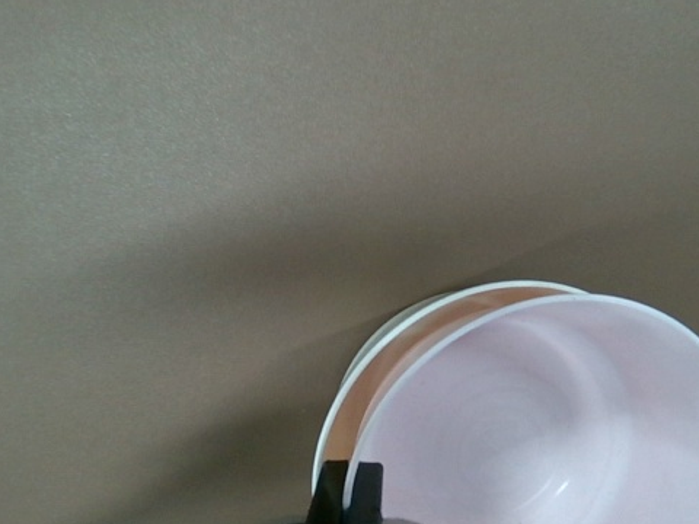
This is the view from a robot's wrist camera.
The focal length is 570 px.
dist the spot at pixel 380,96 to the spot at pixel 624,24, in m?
0.090
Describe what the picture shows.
A dark gripper is at the rims of nested round containers, the innermost pale pinkish-white and the one beneath it orange inside, against a plain brownish surface.
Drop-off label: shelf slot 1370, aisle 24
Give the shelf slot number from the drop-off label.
Slot 1370
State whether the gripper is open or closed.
The gripper's jaws look nearly closed, with the rim of a container between them.
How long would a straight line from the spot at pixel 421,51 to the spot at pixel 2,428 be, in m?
0.178
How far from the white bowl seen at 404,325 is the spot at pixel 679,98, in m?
0.132
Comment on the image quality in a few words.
Dim, slightly soft and grainy
